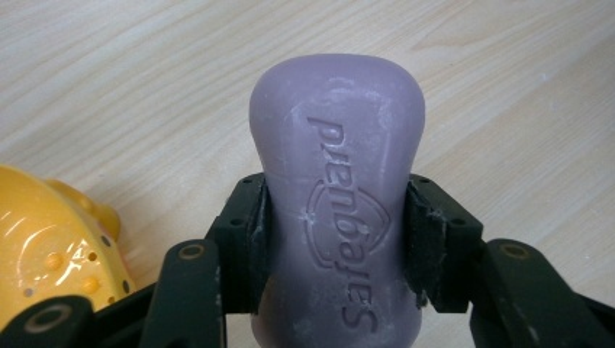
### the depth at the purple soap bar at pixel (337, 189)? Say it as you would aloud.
three inches

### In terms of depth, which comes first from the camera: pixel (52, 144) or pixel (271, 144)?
pixel (271, 144)

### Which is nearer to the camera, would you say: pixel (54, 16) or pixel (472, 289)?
pixel (472, 289)

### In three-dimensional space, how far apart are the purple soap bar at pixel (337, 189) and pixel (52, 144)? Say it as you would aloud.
seven inches

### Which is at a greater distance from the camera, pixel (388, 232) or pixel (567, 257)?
pixel (567, 257)

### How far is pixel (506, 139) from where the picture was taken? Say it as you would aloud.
eight inches

